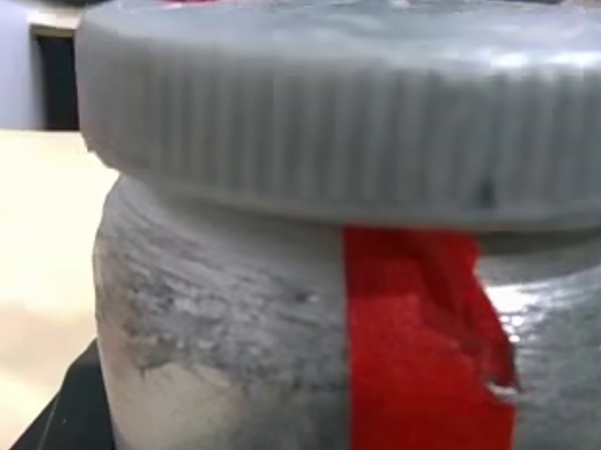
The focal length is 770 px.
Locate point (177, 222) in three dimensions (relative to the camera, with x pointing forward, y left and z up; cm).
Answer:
(5.7, 0.9, 0.0)

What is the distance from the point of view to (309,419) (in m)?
0.05

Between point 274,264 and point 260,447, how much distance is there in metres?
0.01

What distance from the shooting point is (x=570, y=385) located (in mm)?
56

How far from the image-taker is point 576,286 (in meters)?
0.06

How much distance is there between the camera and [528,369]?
55 mm

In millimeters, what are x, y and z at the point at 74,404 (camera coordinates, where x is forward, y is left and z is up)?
(71, 22, -17)

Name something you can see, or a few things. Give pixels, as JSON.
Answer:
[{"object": "grey lid", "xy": [411, 78]}]

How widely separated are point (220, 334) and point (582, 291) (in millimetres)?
27

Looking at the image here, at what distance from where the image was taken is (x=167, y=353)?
57 mm

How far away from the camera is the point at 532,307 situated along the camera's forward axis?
0.06 m

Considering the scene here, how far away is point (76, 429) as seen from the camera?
0.222ft

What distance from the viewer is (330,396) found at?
5.4 centimetres
